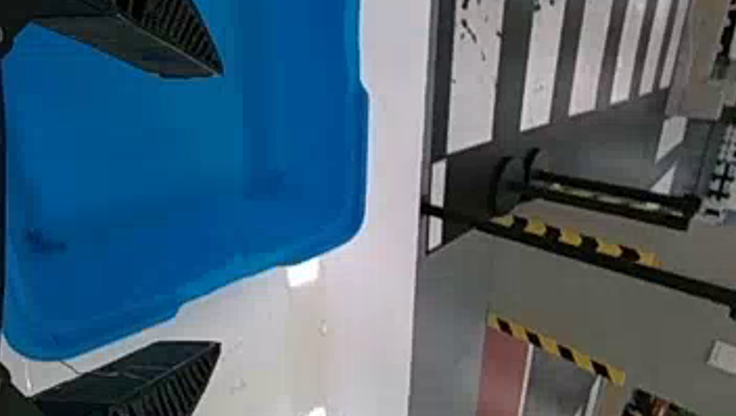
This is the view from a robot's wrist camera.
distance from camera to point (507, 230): 165 cm
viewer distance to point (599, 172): 385 cm
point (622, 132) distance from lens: 411 cm
